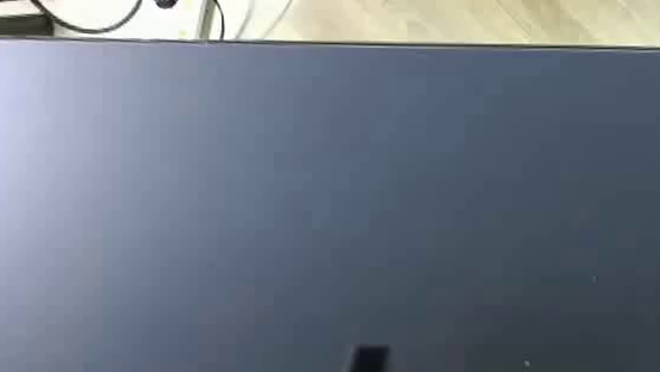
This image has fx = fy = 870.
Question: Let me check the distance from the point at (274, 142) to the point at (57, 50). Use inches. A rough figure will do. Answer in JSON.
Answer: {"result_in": 6}

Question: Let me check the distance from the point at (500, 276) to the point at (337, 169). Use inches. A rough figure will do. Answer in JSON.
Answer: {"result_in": 5}

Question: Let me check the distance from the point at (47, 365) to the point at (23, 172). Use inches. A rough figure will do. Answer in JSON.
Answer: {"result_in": 5}

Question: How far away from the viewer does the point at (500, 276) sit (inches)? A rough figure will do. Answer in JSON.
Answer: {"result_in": 22}

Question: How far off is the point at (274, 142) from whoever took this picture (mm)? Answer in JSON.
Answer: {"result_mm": 574}

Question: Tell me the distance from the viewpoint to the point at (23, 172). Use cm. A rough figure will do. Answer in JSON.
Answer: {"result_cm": 61}

